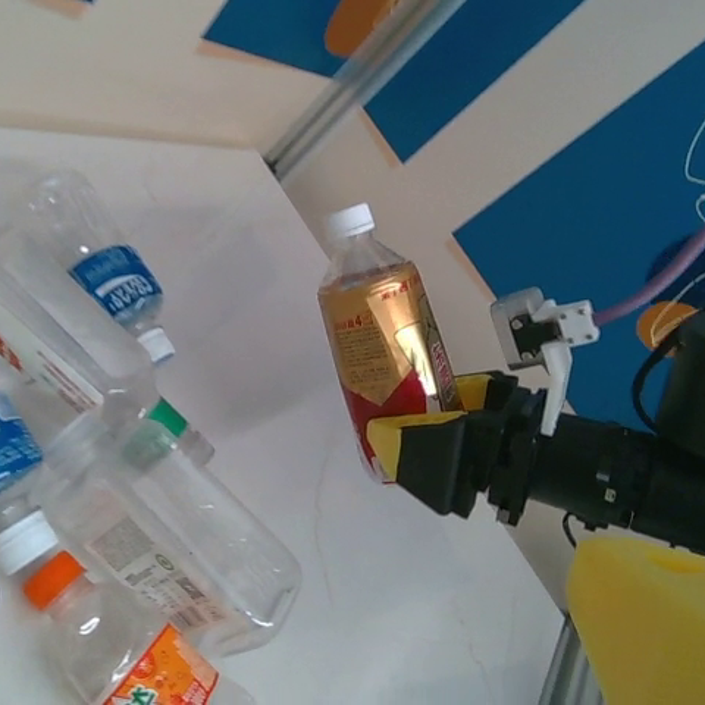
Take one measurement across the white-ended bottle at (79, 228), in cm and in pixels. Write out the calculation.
True span ≈ 12.8 cm
Edges: (36, 183), (159, 312)
Span in pixels = √((159 - 36)² + (312 - 183)²) = 178 px
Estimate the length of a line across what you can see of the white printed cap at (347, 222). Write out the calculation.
True span ≈ 3.0 cm
Edges: (326, 230), (372, 214)
Span in pixels = √((372 - 326)² + (230 - 214)²) = 49 px
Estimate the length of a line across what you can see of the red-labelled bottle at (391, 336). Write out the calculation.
True span ≈ 6.6 cm
Edges: (333, 354), (434, 324)
Span in pixels = √((434 - 333)² + (354 - 324)²) = 105 px
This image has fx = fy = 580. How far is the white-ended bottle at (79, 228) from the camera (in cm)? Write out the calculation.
Depth = focal length × true span / span in pixels = 580 × 12.8 / 178 = 41.7 cm
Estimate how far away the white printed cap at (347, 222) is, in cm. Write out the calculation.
Depth = focal length × true span / span in pixels = 580 × 3.0 / 49 = 35.5 cm
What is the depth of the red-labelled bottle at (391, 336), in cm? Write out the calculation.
Depth = focal length × true span / span in pixels = 580 × 6.6 / 105 = 36.5 cm
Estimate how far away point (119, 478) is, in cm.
30.5
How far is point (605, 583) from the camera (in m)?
0.084
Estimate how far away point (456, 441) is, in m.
0.322
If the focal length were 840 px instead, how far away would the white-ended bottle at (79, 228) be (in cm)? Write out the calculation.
Depth = focal length × true span / span in pixels = 840 × 12.8 / 178 = 60.4 cm
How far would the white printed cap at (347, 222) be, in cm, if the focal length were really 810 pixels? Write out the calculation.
Depth = focal length × true span / span in pixels = 810 × 3.0 / 49 = 49.6 cm
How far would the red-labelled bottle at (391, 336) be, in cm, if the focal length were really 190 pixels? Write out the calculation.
Depth = focal length × true span / span in pixels = 190 × 6.6 / 105 = 11.9 cm
